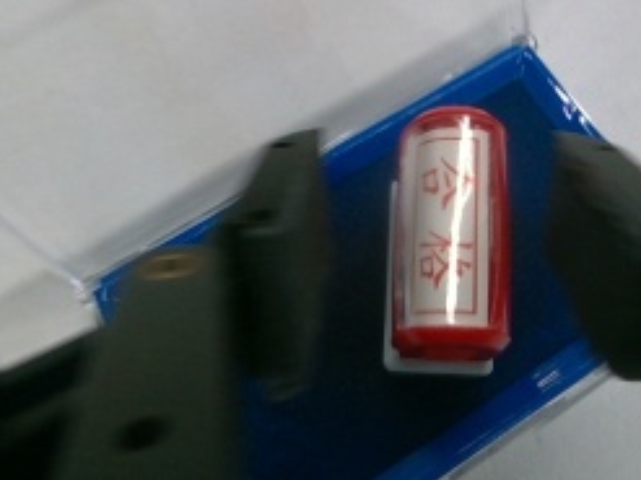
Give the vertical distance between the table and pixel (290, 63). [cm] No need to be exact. 0
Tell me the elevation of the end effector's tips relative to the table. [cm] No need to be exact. 5
